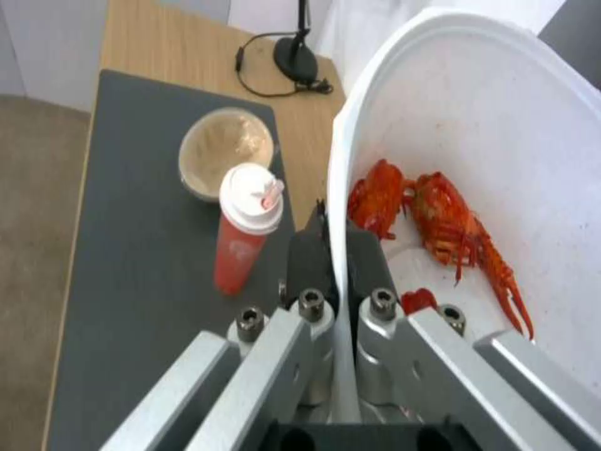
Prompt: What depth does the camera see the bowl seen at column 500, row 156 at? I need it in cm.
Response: 20 cm

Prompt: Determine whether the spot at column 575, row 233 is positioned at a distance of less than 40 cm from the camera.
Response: yes

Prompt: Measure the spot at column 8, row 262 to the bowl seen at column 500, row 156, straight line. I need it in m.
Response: 1.49 m

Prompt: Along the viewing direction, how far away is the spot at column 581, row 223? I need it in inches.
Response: 7 in

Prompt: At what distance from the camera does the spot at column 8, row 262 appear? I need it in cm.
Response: 109 cm

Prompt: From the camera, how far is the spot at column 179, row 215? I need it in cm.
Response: 58 cm

